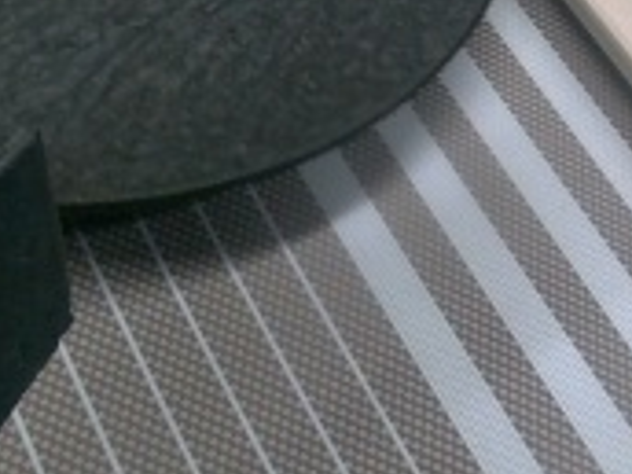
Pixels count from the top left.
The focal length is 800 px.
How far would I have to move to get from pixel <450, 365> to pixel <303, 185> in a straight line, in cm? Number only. 5.4
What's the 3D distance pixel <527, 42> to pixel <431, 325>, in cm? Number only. 8.6
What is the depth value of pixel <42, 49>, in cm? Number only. 18.2
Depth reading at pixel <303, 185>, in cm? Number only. 18.8
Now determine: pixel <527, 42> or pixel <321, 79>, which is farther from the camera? pixel <527, 42>
